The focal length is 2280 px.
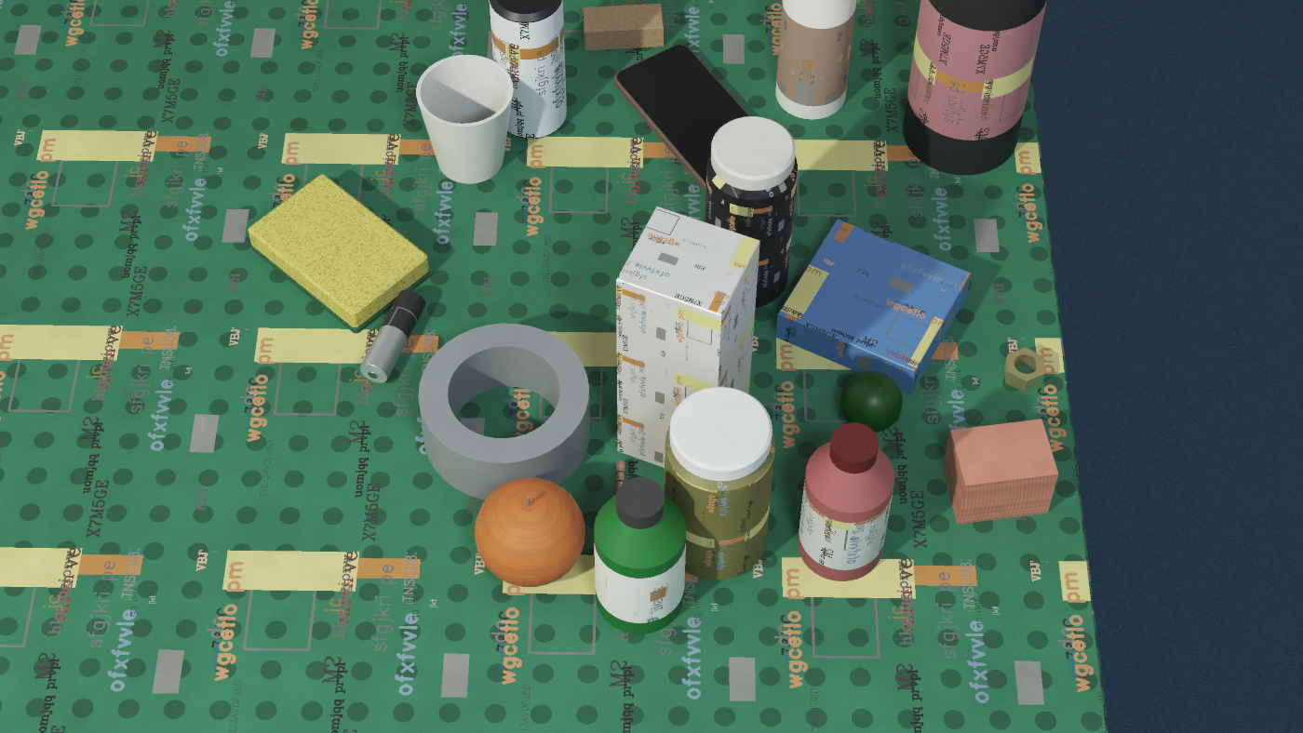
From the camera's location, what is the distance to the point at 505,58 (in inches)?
65.63

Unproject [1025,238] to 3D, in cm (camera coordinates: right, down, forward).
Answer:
(27.6, -9.5, 168.4)

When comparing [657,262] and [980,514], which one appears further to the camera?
[980,514]

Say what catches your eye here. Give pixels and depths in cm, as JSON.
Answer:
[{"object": "bottle", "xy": [845, 505], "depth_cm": 144.2}]

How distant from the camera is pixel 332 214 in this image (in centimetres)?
166.1

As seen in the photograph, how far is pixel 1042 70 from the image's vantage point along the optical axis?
283.4 cm

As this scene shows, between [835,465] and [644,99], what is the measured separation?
432 millimetres

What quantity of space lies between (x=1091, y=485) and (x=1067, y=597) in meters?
0.992

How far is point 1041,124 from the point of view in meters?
2.782

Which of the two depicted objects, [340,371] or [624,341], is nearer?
[624,341]

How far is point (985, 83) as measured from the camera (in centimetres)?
163.6

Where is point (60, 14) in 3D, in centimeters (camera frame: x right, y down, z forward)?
(-46.9, -28.0, 181.0)

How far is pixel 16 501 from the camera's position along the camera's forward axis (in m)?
1.545

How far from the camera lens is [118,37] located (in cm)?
179.6

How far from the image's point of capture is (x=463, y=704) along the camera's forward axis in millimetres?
1459

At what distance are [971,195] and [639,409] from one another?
0.348 metres

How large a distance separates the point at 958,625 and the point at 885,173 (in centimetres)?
38.9

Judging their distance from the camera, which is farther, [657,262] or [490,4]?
[490,4]
